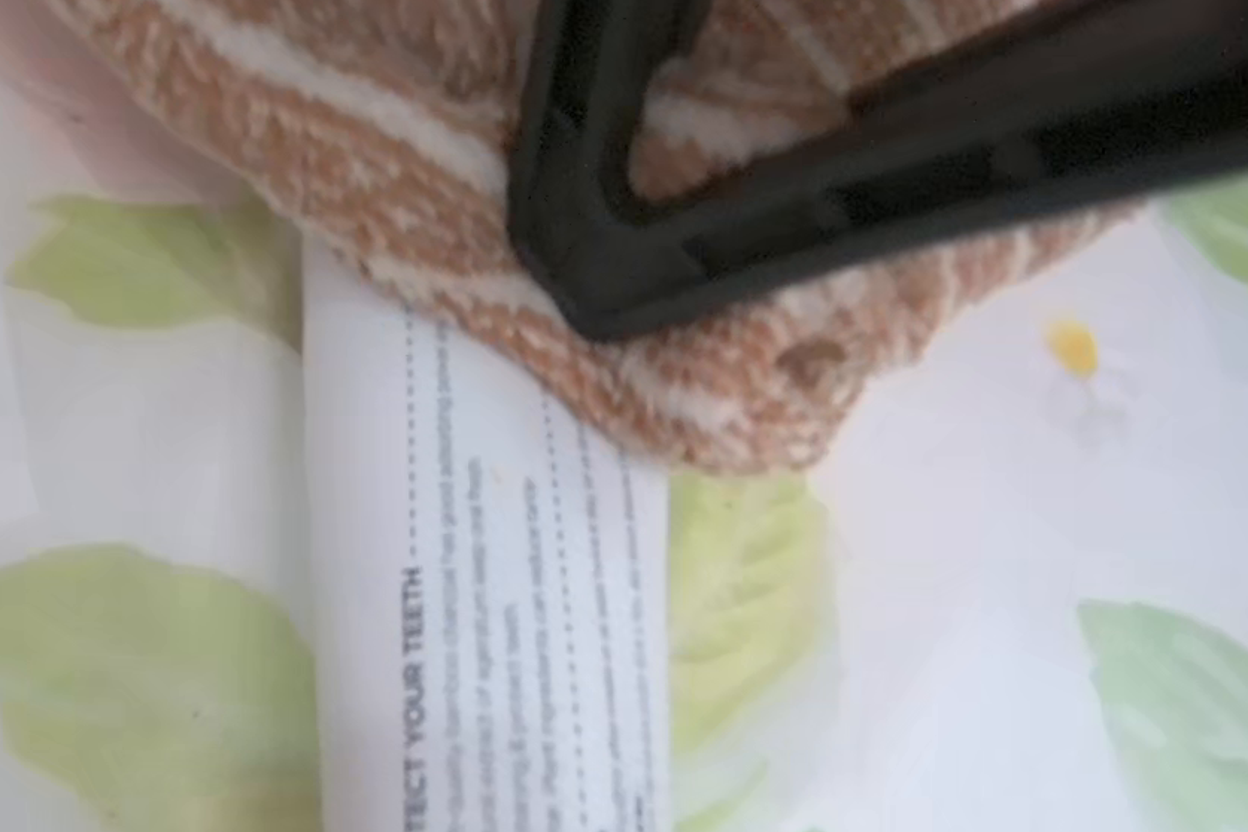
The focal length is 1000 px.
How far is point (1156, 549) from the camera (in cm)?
13.0
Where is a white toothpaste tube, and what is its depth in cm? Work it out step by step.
Pixel: (486, 515)
Endpoints: (323, 776), (666, 767)
Size in pixels = sqrt((666 - 323)**2 + (776 - 767)**2) = 343 px
Actual size ~ 3.1 cm
Depth = focal length * actual size / size in pixels = 1000 * 3.1 / 343 = 9.0 cm
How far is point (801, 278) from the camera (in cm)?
8.5
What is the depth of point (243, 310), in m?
0.112
